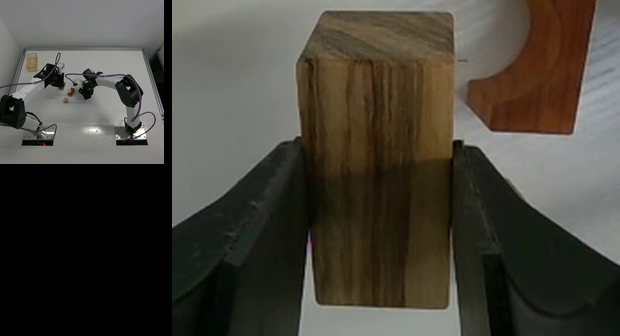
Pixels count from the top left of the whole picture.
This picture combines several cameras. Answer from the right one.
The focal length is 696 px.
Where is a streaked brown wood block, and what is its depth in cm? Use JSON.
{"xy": [378, 126], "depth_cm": 13.3}
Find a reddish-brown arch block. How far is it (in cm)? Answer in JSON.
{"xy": [542, 59], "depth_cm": 23.2}
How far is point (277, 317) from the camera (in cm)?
11.0
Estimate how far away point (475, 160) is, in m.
0.13
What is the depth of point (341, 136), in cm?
13.5
